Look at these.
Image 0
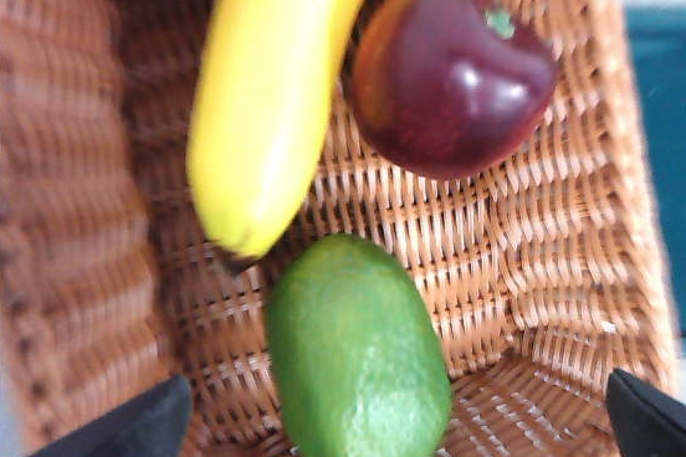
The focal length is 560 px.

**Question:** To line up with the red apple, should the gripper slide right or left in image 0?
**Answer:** right

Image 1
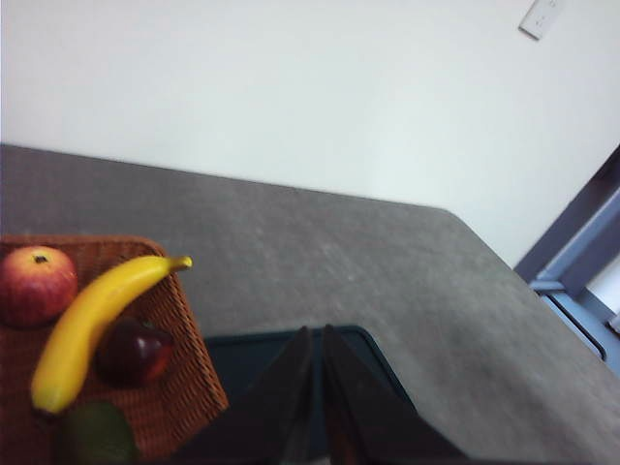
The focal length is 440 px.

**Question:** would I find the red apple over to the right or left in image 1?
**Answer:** left

